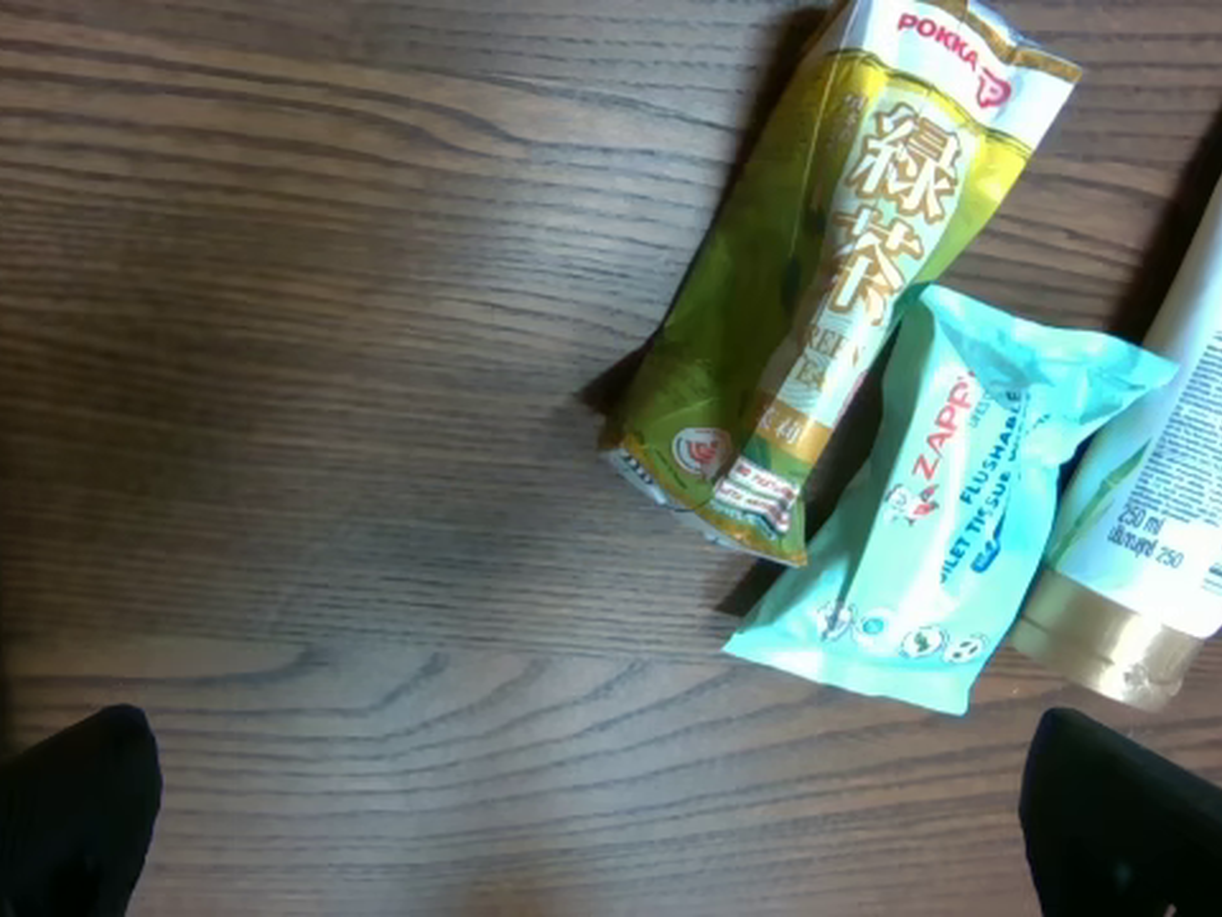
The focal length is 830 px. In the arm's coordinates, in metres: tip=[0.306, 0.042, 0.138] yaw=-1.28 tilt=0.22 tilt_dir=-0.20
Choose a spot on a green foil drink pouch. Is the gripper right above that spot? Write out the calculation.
Green foil drink pouch: pixel (920, 103)
Where the gripper would land: (519, 444)
Error right in the picture: about 0.082 m
Error up in the picture: about 0.085 m
Picture right, in the arm's axes = (cos(yaw), sin(yaw)) = (cos(-1.28), sin(-1.28)) = (0.287, -0.958)
Picture up, in the arm's axes = (-sin(yaw), cos(yaw)) = (0.958, 0.287)
Move = error right * picture right + error up * picture up = 0.082 * (0.287, -0.958) + 0.085 * (0.958, 0.287) = (0.105, -0.054) m
New position = tip + move = (0.306, 0.042) + (0.105, -0.054) = (0.411, -0.012) m
Distance to move = sqrt(0.105^2 + (-0.054)^2) = 0.118 m
Lined up (within 0.02 m)? 0.118 >= 0.02, so no
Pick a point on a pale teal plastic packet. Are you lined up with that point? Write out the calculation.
Pale teal plastic packet: pixel (882, 622)
Where the gripper would land: (519, 444)
Error right in the picture: about 0.100 m
Error up in the picture: about -0.047 m
Picture right, in the arm's axes = (cos(yaw), sin(yaw)) = (cos(-1.28), sin(-1.28)) = (0.287, -0.958)
Picture up, in the arm's axes = (-sin(yaw), cos(yaw)) = (0.958, 0.287)
Move = error right * picture right + error up * picture up = 0.100 * (0.287, -0.958) + (-0.047) * (0.958, 0.287) = (-0.016, -0.109) m
New position = tip + move = (0.306, 0.042) + (-0.016, -0.109) = (0.290, -0.067) m
Distance to move = sqrt((-0.016)^2 + (-0.109)^2) = 0.110 m
Lined up (within 0.02 m)? 0.110 >= 0.02, so no
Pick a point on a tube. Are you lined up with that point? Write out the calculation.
Tube: pixel (1202, 462)
Where the gripper would land: (519, 444)
Error right in the picture: about 0.178 m
Error up in the picture: about 0.002 m
Picture right, in the arm's axes = (cos(yaw), sin(yaw)) = (cos(-1.28), sin(-1.28)) = (0.287, -0.958)
Picture up, in the arm's axes = (-sin(yaw), cos(yaw)) = (0.958, 0.287)
Move = error right * picture right + error up * picture up = 0.178 * (0.287, -0.958) + 0.002 * (0.958, 0.287) = (0.053, -0.170) m
New position = tip + move = (0.306, 0.042) + (0.053, -0.170) = (0.359, -0.128) m
Distance to move = sqrt(0.053^2 + (-0.170)^2) = 0.178 m
Lined up (within 0.02 m)? 0.178 >= 0.02, so no
